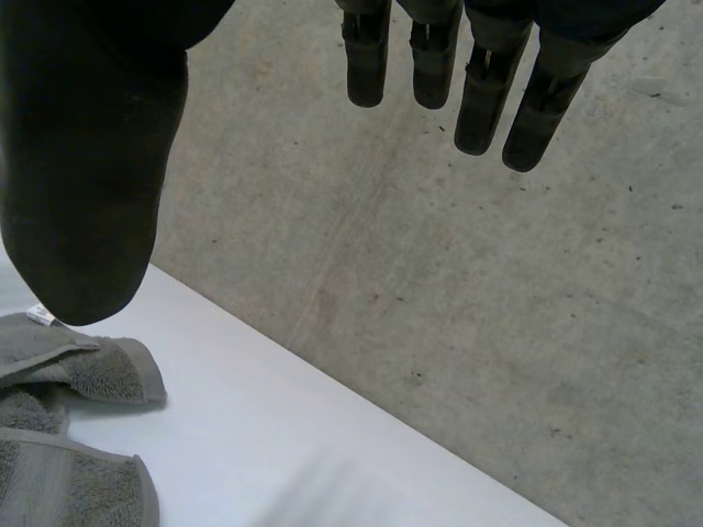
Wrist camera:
Tell me the depth offset from the point at (x=155, y=393) to the point at (x=377, y=253).
a) 0.23 m b) 0.46 m c) 0.92 m
Answer:
a
Is the point at (x=287, y=426) nearer to the camera than the point at (x=149, y=290), or the other way round?
a) the point at (x=149, y=290) b) the point at (x=287, y=426)
Answer:
b
So how far away from us is the point at (x=504, y=346) in this picture?
a) 0.62 m b) 0.43 m c) 0.30 m
Answer:
a
What is the distance between the camera and the point at (x=376, y=243)?
a) 0.15 m b) 1.43 m c) 0.32 m d) 0.67 m
Answer:
d
How much is the distance from the point at (x=632, y=137) to the point at (x=377, y=253)?
a) 0.98 m b) 0.23 m c) 0.38 m d) 0.61 m
Answer:
c
Less than 0.4 m from the camera: is that where the point at (x=632, y=137) is?
a) No b) Yes
Answer:
a
Please give distance of the point at (x=149, y=290) from the point at (x=504, y=346).
a) 0.27 m b) 0.56 m
Answer:
b
